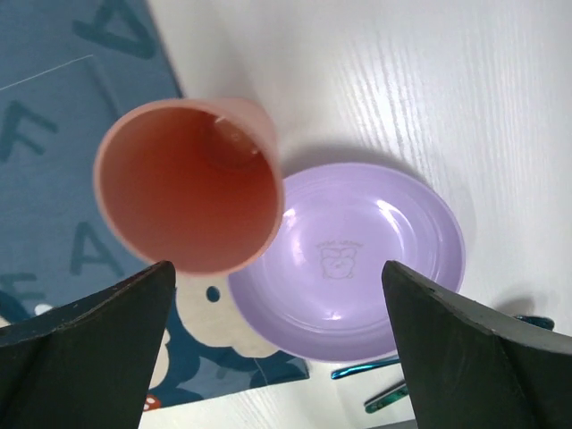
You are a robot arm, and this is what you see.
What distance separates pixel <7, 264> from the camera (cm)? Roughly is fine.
~33 centimetres

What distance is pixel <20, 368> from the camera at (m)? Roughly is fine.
~0.06 metres

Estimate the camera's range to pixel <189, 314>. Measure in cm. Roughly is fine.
~35 centimetres

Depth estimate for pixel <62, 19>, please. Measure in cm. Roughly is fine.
~24 centimetres

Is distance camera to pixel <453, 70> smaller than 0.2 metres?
No

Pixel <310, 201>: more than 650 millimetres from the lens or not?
No

